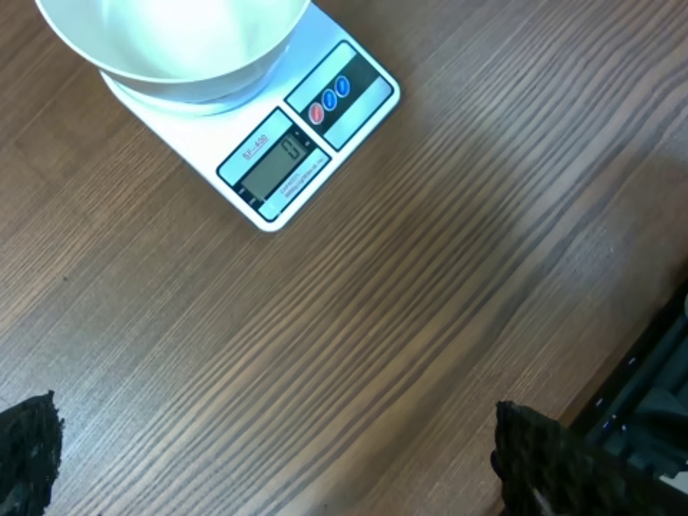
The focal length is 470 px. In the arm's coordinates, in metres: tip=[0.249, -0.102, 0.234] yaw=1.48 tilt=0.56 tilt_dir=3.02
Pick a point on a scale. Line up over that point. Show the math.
Scale: pixel (267, 138)
Going straight down, the gripper lands at: (279, 341)
Gap right in the picture ≈ -0.010 m
Gap up in the picture ≈ 0.146 m
Picture right, in the arm's axes = (cos(yaw), sin(yaw)) = (cos(1.48), sin(1.48)) = (0.091, 0.996)
Picture up, in the arm's axes = (-sin(yaw), cos(yaw)) = (-0.996, 0.091)
Move = gap right × picture right + gap up × picture up = -0.010 × (0.091, 0.996) + 0.146 × (-0.996, 0.091) = (-0.146, 0.003) m
Goal = tip + move = (0.249, -0.102) + (-0.146, 0.003) = (0.103, -0.099) m
Length of the move = √((-0.146)² + 0.003²) = 0.146 m
Lined up to begin with (within 0.02 m)? 0.146 ≥ 0.02, so no
